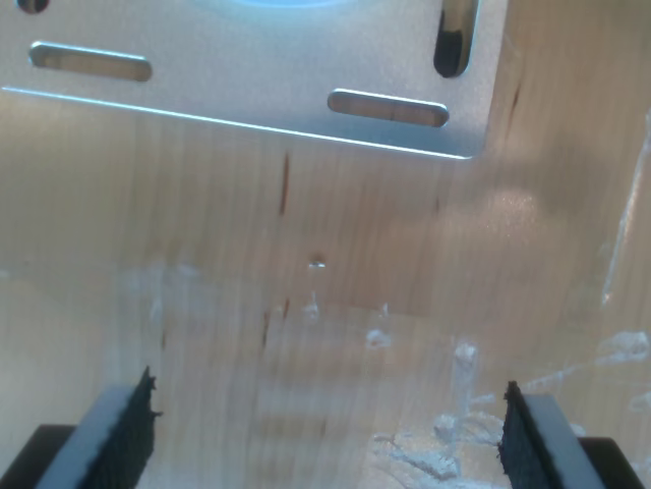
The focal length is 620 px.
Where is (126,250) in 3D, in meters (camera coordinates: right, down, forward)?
(-0.056, 0.002, 0.170)

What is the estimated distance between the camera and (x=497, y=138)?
0.17m

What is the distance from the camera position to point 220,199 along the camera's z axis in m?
0.17

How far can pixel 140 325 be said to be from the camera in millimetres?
172

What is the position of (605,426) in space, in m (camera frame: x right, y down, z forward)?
(0.077, 0.052, 0.175)

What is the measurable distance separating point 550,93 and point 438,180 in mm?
37

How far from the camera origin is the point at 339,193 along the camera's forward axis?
168mm

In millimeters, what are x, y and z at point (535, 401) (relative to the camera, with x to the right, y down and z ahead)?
(38, 30, 116)

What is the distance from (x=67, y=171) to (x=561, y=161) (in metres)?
0.13

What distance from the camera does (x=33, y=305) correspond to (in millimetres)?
172

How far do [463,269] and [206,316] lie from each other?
0.236 feet

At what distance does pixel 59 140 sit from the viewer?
0.544 feet

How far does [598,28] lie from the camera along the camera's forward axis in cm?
16.4

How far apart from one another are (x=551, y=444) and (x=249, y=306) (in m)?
0.09

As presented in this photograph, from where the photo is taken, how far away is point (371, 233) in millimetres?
169

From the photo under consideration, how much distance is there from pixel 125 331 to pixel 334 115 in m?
0.08

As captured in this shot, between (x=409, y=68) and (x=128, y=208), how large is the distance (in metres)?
0.08

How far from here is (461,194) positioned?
0.17m
